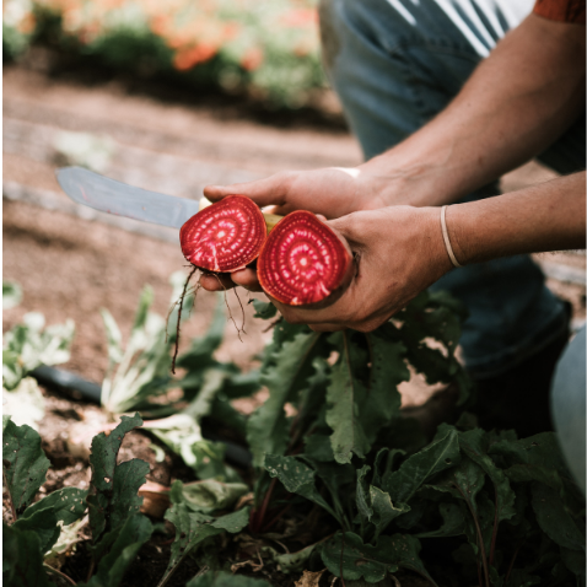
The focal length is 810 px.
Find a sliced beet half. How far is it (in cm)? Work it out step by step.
Location: (305, 262)
Endpoints: (268, 237), (344, 289)
Apparent span = √((344 - 268)² + (289 - 237)²) = 92 px
True span ≈ 9.0 cm
Distance = focal length × true span / apparent span = 810 × 9.0 / 92 = 79.2 cm
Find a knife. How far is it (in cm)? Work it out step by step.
Location: (127, 198)
Endpoints: (57, 178), (192, 215)
Apparent span = √((192 - 57)² + (215 - 178)²) = 140 px
True span ≈ 15.3 cm
Distance = focal length × true span / apparent span = 810 × 15.3 / 140 = 88.5 cm
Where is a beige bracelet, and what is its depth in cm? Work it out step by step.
Location: (447, 240)
Endpoints: (442, 206), (454, 265)
Apparent span = √((454 - 442)² + (265 - 206)²) = 60 px
True span ≈ 5.8 cm
Distance = focal length × true span / apparent span = 810 × 5.8 / 60 = 78.3 cm
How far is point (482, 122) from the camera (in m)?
0.951
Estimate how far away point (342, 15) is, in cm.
113.2
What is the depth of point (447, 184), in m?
0.953
